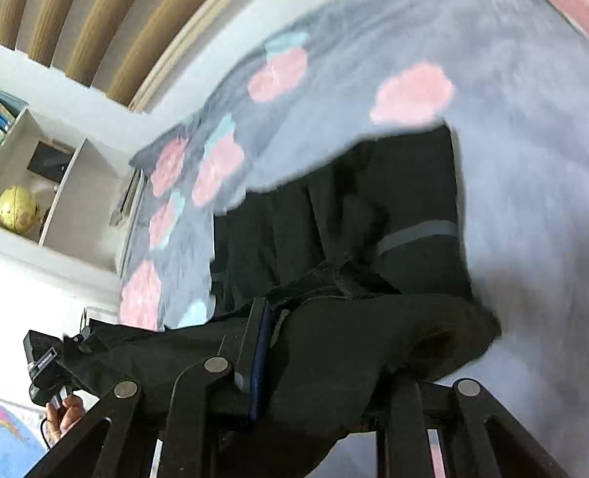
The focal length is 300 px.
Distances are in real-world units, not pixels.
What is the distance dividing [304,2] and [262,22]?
14.3 cm

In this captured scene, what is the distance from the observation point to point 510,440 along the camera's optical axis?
0.04m

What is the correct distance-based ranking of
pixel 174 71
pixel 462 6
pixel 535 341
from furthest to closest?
1. pixel 174 71
2. pixel 462 6
3. pixel 535 341

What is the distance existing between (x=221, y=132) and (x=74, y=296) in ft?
3.24

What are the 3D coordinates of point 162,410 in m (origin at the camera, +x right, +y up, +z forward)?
(-0.033, -0.044, 0.062)

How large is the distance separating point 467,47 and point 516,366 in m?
0.47

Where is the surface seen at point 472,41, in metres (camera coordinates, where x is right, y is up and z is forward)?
(0.297, 0.326, 0.355)

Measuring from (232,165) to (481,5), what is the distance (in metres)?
0.69

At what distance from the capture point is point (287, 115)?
66.7 cm

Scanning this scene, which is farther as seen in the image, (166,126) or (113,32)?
(166,126)

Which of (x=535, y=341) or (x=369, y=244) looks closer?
(x=535, y=341)

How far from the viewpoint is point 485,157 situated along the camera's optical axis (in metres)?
0.32

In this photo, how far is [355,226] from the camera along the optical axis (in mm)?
402

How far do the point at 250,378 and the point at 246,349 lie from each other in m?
0.01

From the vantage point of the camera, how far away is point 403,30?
1.545ft

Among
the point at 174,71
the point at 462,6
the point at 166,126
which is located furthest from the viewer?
the point at 166,126

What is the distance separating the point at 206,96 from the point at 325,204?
0.82 m

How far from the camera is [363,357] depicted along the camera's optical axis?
79 millimetres

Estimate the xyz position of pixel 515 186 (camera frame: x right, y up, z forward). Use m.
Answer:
(0.261, 0.060, 0.281)

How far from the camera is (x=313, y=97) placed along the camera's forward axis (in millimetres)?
620

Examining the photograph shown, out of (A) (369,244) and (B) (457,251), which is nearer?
(B) (457,251)

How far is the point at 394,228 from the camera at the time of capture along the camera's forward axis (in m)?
0.37

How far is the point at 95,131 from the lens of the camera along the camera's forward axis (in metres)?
1.06
